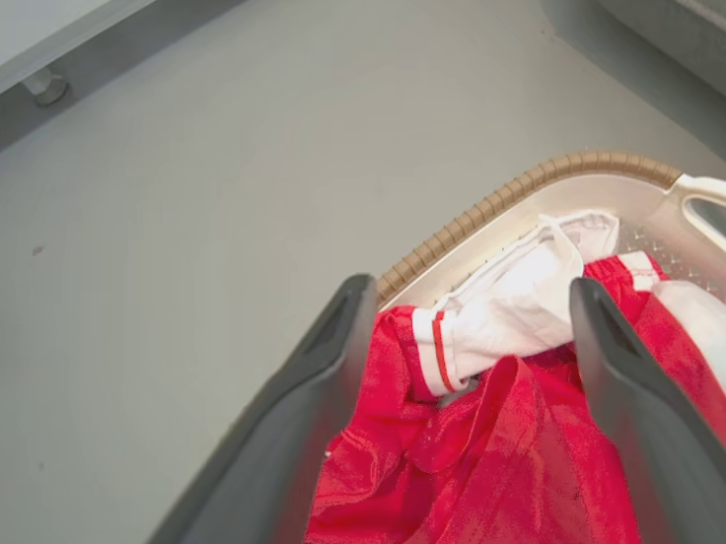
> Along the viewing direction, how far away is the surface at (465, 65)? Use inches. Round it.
20 inches.
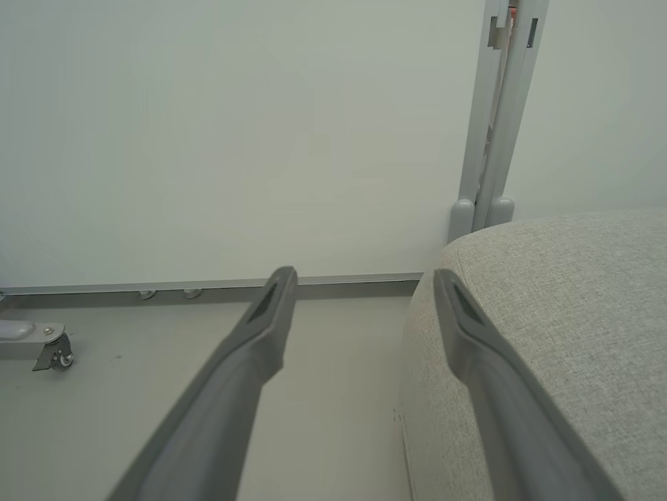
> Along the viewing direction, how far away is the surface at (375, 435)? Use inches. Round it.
20 inches.
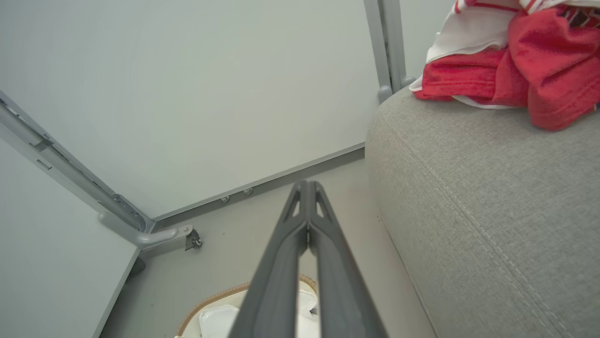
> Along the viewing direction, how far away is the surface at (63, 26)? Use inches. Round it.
20 inches.
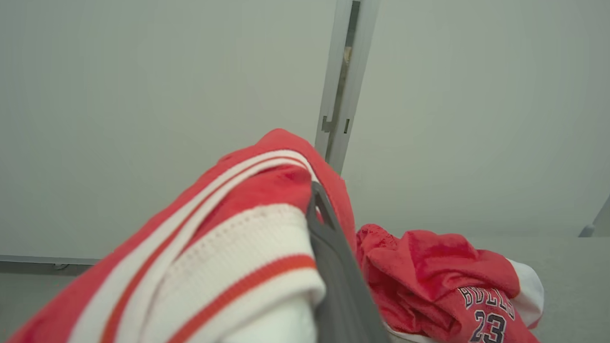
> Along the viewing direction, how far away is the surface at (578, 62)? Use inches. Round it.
27 inches.
